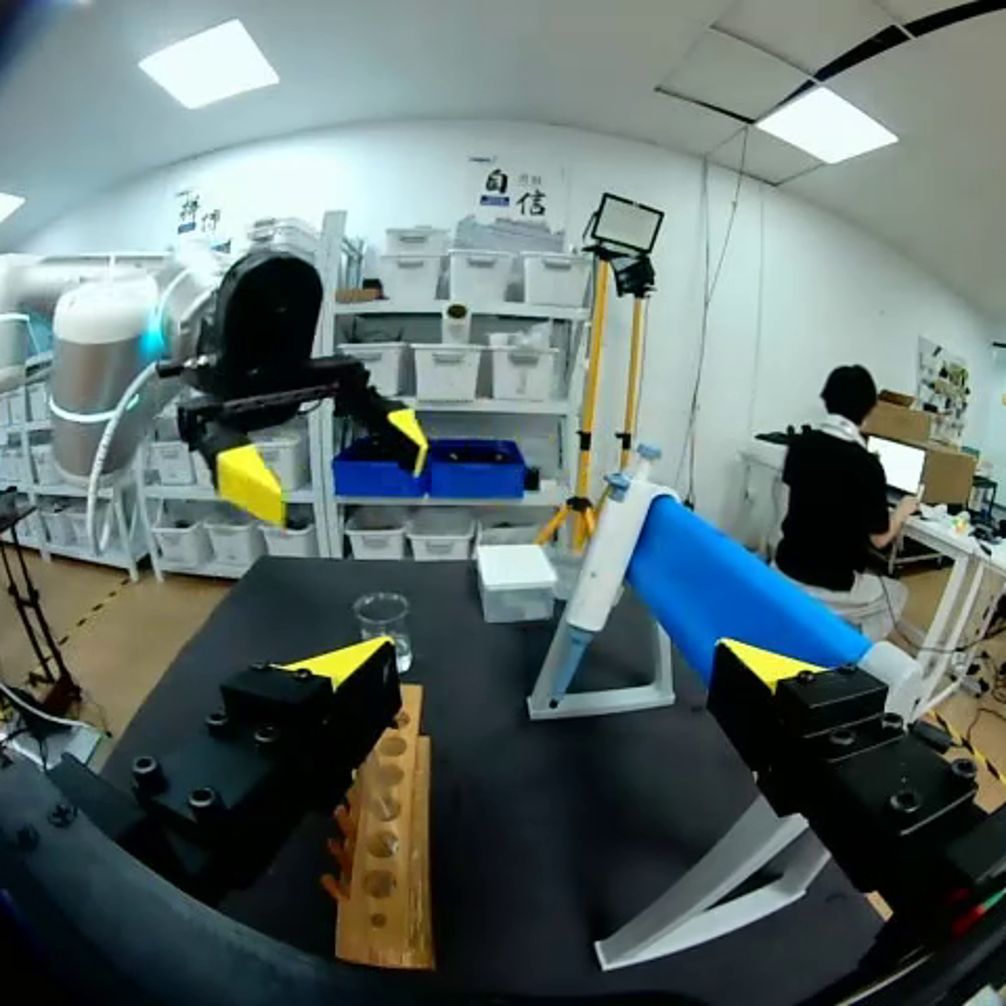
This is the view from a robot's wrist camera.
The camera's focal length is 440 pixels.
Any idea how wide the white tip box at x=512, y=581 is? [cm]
Roughly 10.8 cm.
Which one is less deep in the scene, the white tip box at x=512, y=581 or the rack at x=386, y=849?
That's the rack.
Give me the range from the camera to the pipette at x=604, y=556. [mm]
Close to 316 mm.
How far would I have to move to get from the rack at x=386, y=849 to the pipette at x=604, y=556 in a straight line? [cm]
25.5 cm or so.
